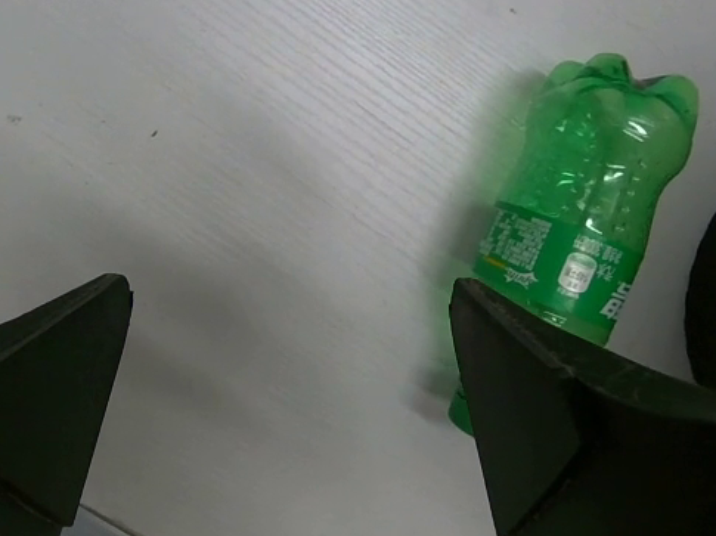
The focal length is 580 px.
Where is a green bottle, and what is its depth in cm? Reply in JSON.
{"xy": [608, 136], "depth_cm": 21.7}
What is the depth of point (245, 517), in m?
0.27
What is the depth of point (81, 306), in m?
0.12
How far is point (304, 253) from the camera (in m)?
0.26
